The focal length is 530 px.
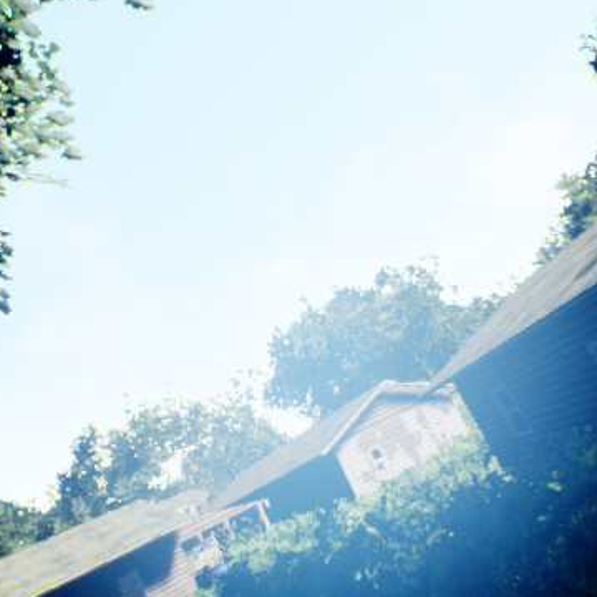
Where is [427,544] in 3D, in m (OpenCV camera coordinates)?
(1.14, 2.19, 4.52)

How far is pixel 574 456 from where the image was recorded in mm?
4784

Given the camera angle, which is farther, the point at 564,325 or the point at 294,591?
the point at 564,325

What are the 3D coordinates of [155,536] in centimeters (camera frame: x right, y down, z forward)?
(-631, 1060, 2277)

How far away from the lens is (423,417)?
31950 millimetres

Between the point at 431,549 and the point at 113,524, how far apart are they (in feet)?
82.4

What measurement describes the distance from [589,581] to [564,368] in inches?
453

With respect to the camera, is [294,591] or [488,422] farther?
[488,422]

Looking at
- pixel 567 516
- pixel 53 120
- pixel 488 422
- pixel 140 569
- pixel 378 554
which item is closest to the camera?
pixel 567 516

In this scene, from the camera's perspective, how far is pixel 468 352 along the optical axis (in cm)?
1682

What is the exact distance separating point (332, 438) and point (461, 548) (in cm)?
2428

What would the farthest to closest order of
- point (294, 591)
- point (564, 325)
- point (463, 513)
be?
point (564, 325) → point (294, 591) → point (463, 513)

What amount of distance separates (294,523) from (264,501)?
18569 millimetres

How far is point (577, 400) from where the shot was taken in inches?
505

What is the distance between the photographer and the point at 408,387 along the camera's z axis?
1285 inches

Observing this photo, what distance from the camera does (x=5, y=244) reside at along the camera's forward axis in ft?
36.9

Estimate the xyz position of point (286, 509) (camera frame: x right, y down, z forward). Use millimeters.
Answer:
(-820, 14614, 35311)

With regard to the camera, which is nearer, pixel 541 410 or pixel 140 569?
pixel 541 410

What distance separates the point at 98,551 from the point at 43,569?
228cm

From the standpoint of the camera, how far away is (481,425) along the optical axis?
1785cm

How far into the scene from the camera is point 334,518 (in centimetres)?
745

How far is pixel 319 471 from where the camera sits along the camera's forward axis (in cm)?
2912

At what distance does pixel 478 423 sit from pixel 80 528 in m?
20.9
